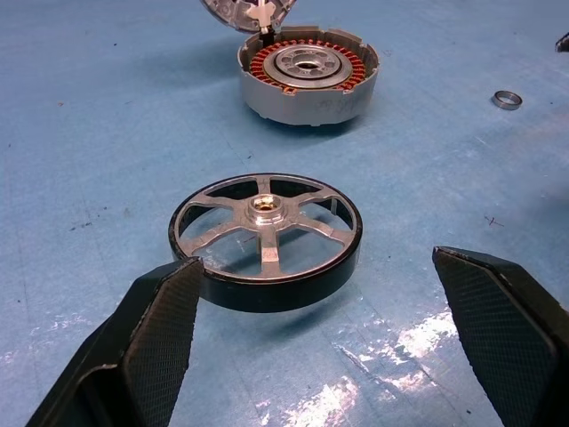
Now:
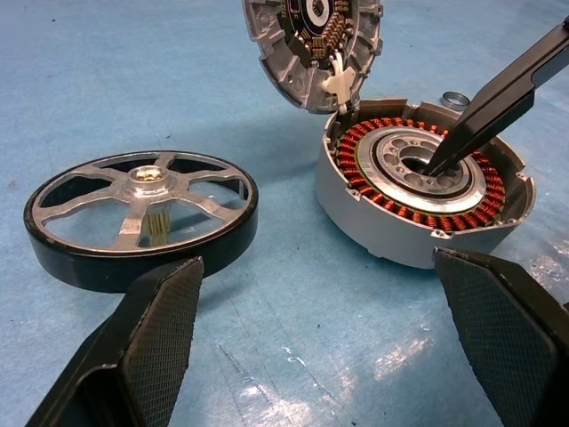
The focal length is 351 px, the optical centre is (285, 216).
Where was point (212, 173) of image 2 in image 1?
[313, 196]
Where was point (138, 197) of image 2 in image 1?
[260, 224]
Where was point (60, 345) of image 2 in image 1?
[208, 357]
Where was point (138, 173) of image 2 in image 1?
[255, 202]
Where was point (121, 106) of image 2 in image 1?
[199, 128]
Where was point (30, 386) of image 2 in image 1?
[194, 393]
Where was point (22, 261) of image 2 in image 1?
hidden
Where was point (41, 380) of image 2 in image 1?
[201, 387]
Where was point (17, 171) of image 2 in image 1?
[126, 199]
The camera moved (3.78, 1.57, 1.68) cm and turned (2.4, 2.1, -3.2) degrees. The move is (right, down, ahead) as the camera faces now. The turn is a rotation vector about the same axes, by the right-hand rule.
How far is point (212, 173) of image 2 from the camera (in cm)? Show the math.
Same point in image 1: (313, 196)
Lens distortion: small
Without the rotation = (313, 196) rotated by (-2.4, -2.1, 3.2) degrees = (301, 212)
Disparity in x = 301 − 212 = 89 px
Pixels from centre = 301 − 285 = 16 px
Depth = (focal length × move right − pixels from centre × move ahead) ÷ disparity = (351 × 3.78 − 16 × 1.68) ÷ 89 = (1326.78 − 26.88) ÷ 89 = 1299.9 ÷ 89 = 14.6 cm
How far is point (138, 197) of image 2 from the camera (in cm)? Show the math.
Same point in image 1: (260, 224)
Lens distortion: small
Without the rotation = (260, 224) rotated by (-2.4, -2.1, 3.2) degrees = (246, 237)
Disparity in x = 246 − 138 = 108 px
Pixels from centre = 246 − 285 = -39 px
Depth = (focal length × move right − pixels from centre × move ahead) ÷ disparity = (351 × 3.78 − (-39) × 1.68) ÷ 108 = (1326.78 − (-65.52)) ÷ 108 = 1392.3 ÷ 108 = 12.9 cm
